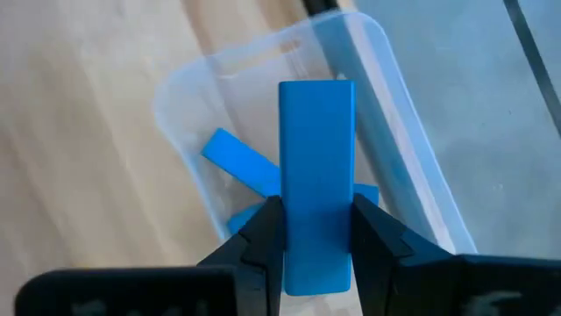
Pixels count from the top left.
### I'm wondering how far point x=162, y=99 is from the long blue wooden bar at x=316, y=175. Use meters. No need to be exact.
0.18 m

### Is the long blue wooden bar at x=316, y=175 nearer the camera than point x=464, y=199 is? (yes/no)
yes

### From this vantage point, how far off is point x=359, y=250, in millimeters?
77 mm

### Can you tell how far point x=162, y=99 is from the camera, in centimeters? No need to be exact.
22 cm

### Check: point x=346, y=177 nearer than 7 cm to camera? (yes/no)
no

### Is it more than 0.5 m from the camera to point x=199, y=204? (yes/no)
no

